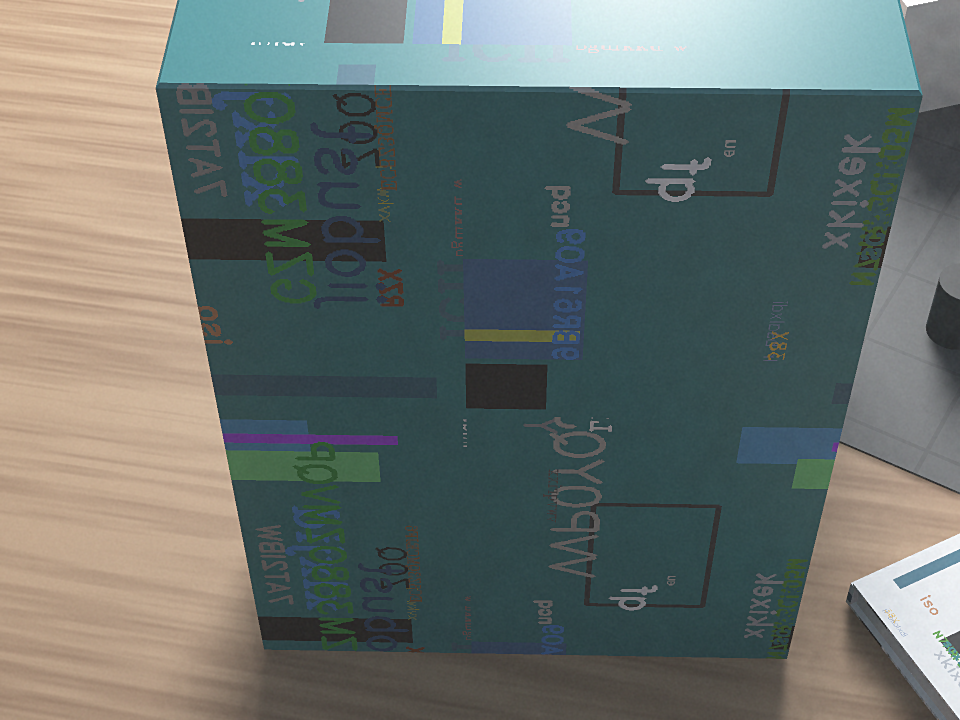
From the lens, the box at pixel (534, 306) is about 380 mm away.
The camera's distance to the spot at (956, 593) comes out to 490 mm.
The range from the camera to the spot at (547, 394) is 403 mm.
